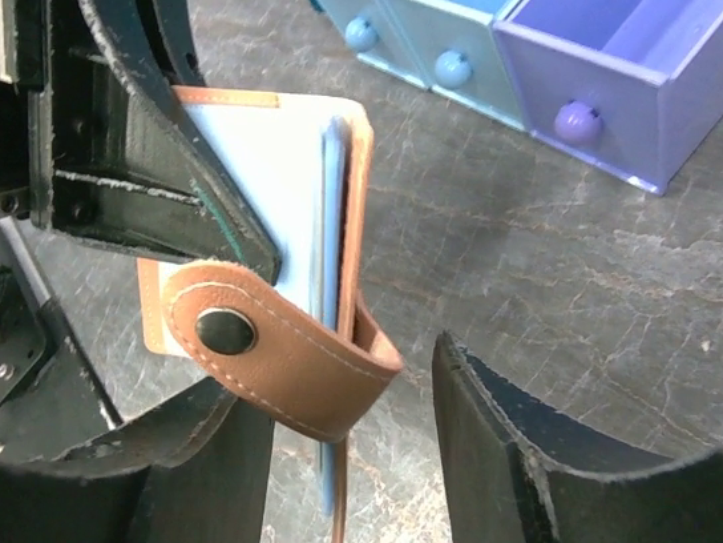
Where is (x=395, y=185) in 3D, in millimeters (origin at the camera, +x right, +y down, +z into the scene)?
(19, -48, 323)

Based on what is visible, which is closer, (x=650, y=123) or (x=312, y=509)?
(x=650, y=123)

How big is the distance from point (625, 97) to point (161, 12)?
0.163m

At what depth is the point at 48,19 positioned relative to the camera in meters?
0.164

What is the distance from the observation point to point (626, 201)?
257 mm

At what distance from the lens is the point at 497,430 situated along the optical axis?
0.085 m

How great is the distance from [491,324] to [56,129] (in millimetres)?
188

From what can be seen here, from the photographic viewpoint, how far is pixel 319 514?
0.261 metres

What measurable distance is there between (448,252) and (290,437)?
4.78 inches

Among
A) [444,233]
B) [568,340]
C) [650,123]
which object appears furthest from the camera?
[444,233]

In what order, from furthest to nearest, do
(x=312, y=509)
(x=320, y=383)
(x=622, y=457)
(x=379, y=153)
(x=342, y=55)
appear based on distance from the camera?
(x=342, y=55) → (x=379, y=153) → (x=312, y=509) → (x=320, y=383) → (x=622, y=457)

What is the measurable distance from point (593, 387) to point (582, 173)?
10.3 cm

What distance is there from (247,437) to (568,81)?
0.194m

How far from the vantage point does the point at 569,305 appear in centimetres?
24.9

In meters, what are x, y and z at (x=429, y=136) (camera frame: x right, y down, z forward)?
(0.039, -0.076, 0.327)

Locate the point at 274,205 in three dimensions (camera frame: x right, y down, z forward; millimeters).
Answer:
(-20, -15, 130)

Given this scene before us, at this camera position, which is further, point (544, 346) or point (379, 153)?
point (379, 153)

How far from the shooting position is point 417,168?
1.053 feet

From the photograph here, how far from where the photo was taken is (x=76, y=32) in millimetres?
170

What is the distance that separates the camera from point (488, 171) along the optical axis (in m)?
0.298

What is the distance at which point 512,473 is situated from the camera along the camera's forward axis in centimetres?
6.9

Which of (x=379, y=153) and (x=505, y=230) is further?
(x=379, y=153)

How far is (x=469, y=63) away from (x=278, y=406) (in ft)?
0.755
